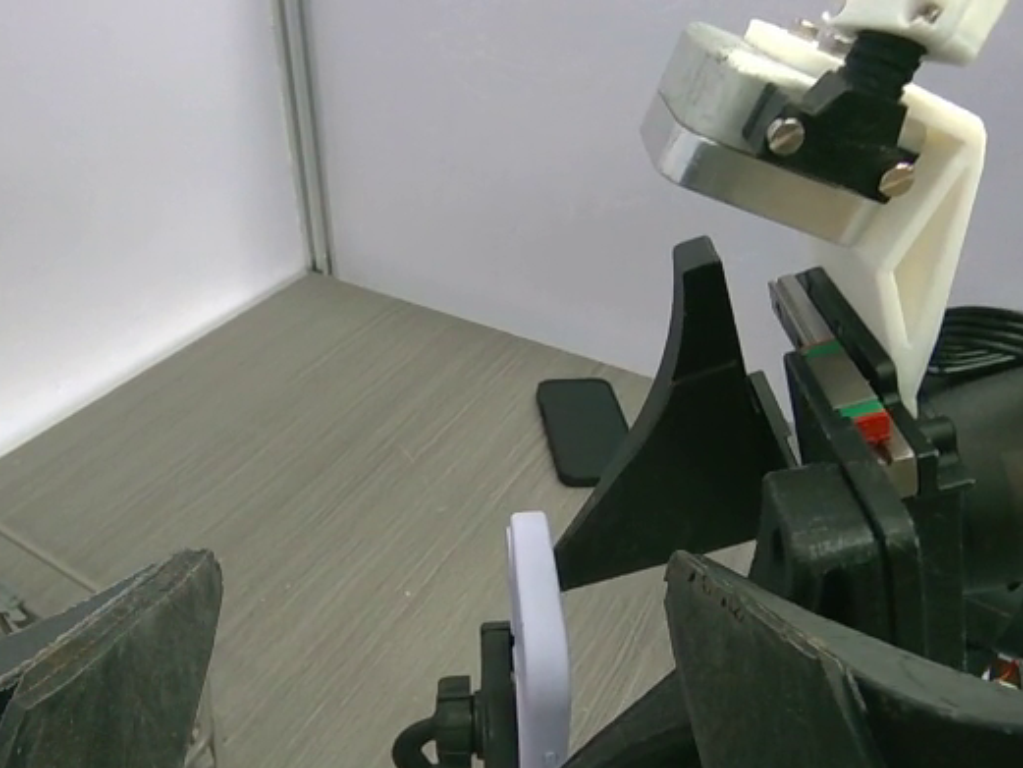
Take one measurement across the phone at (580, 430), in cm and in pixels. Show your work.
True span ≈ 8.0 cm
Endpoints: (546, 439), (625, 419)
Span in the image = √((625 - 546)² + (439 - 419)²) = 81 px
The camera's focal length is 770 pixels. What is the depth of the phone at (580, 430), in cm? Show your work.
Depth = focal length · true span / span in the image = 770 · 8.0 / 81 = 76.0 cm
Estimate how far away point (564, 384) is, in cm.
77.1
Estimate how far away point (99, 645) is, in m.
0.10
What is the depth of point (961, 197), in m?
0.12
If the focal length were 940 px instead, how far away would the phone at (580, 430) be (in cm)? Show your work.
Depth = focal length · true span / span in the image = 940 · 8.0 / 81 = 92.8 cm
